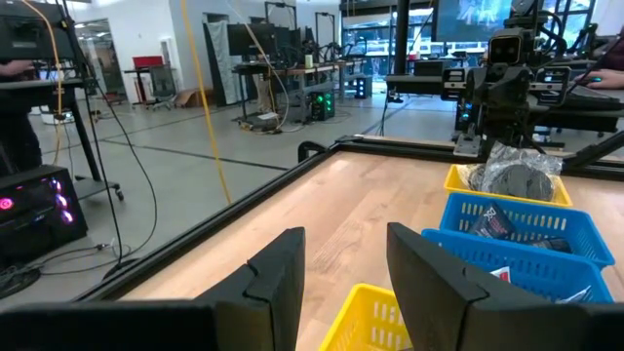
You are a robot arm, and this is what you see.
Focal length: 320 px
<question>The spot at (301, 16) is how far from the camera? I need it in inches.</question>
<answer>191.4 inches</answer>
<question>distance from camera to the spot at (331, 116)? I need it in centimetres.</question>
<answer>541.1 centimetres</answer>
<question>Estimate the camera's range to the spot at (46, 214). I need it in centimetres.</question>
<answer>201.6 centimetres</answer>
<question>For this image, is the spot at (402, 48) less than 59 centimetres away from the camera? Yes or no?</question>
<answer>no</answer>
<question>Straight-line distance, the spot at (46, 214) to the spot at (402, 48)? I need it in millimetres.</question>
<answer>2341 millimetres</answer>
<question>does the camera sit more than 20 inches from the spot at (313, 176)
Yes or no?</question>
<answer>yes</answer>
